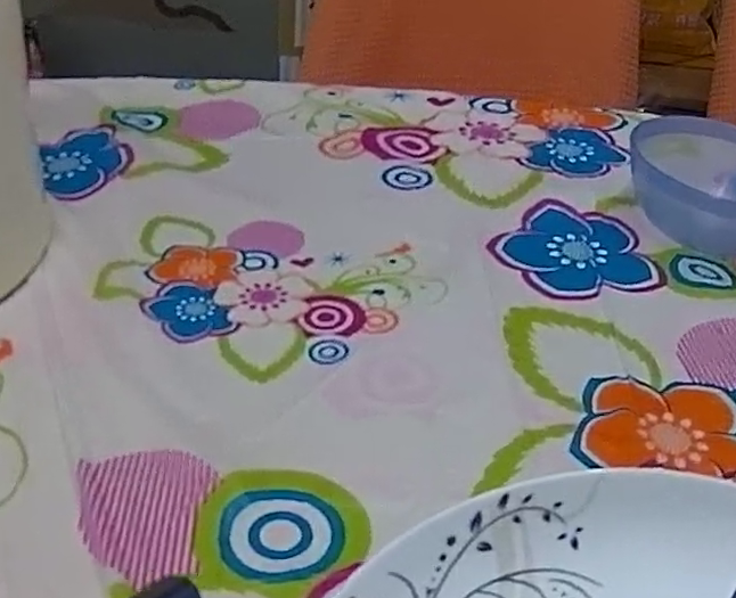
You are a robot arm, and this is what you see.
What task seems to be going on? Perhaps setting or clearing a table
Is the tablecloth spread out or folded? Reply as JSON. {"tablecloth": "spread out"}
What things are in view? A floral tablecloth on a table, a white plate with a dark leafy pattern, a translucent blue bowl, part of a pale rounded object, and something orange behind the table.
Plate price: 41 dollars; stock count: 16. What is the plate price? 41 dollars
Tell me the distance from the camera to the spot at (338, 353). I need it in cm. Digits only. 33.0
